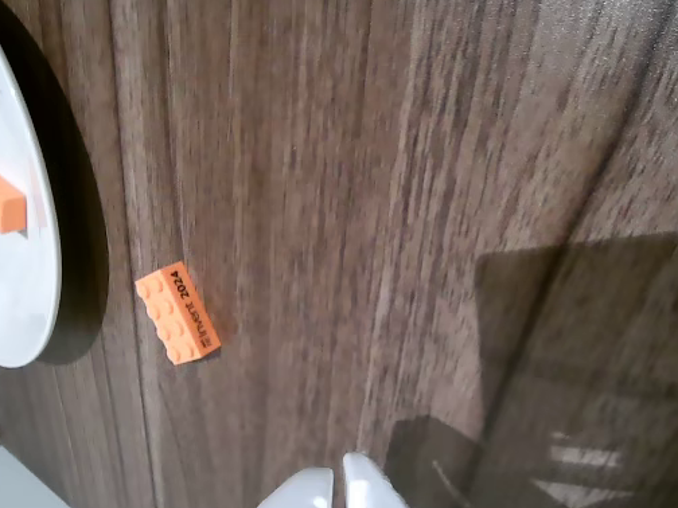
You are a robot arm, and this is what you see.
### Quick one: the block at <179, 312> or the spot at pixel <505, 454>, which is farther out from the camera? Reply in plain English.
As for the spot at pixel <505, 454> and the block at <179, 312>, the farther away is the block at <179, 312>.

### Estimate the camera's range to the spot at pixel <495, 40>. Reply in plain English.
The spot at pixel <495, 40> is at a depth of 0.097 m.

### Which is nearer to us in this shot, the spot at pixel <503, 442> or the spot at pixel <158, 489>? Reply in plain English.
Comparing the spot at pixel <503, 442> with the spot at pixel <158, 489>, the nearer to the camera is the spot at pixel <503, 442>.

